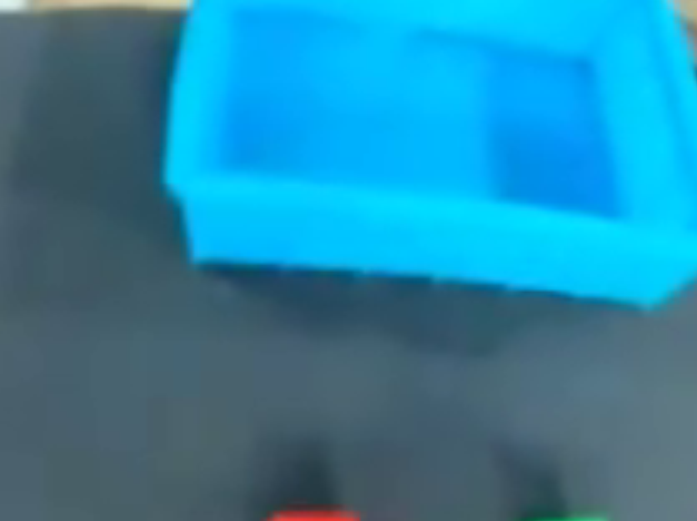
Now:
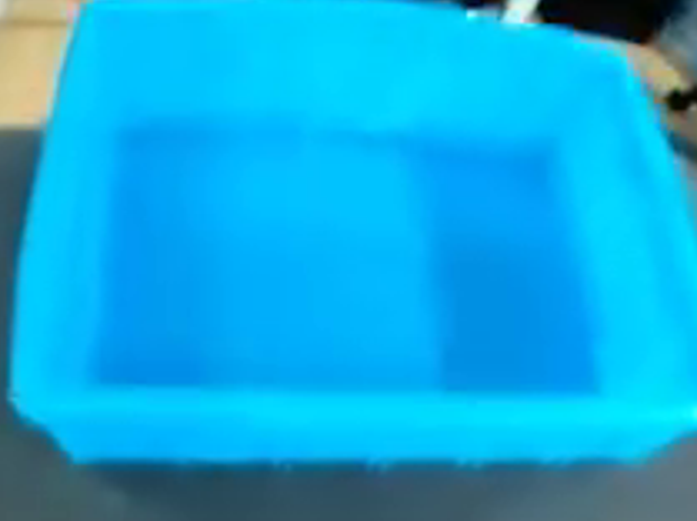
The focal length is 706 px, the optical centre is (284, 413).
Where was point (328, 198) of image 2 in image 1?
[409, 76]
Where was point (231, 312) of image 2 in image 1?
[328, 155]
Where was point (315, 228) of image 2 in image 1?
[397, 98]
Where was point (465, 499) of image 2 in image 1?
[512, 317]
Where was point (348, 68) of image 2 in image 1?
out of view
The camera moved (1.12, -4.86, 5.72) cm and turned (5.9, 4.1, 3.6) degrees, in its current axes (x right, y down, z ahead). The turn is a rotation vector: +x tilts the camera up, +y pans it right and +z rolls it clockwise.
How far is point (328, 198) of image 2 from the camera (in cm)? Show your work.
In image 1: (409, 76)
Lens distortion: too large to triangulate
Estimated depth ~ 28.6 cm
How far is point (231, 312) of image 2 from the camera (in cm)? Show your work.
In image 1: (328, 155)
Lens distortion: too large to triangulate
Estimated depth ~ 26.5 cm
